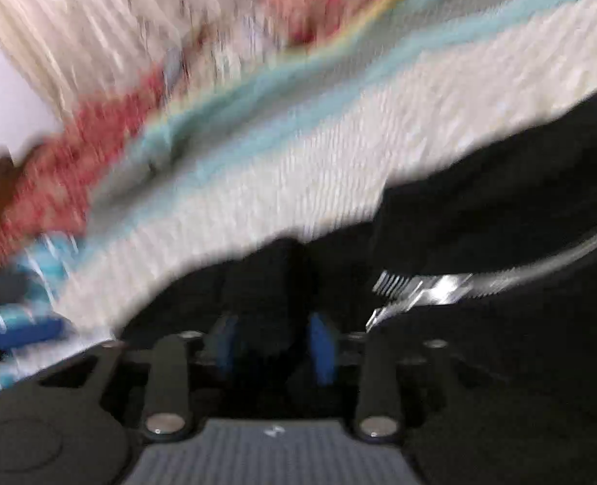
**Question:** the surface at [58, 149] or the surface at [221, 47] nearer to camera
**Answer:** The surface at [221, 47]

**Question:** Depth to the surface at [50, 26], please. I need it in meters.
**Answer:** 1.075 m

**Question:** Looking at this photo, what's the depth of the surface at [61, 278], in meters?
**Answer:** 0.765 m

